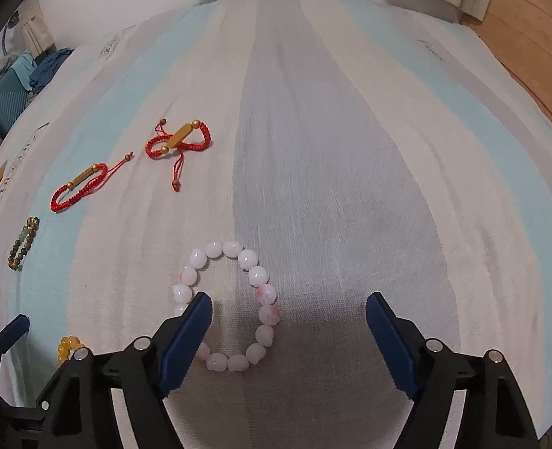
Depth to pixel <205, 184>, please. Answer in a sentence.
Along the camera's viewing axis, pixel <205, 184> is 0.178 m out.

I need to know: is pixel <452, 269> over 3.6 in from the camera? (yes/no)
yes

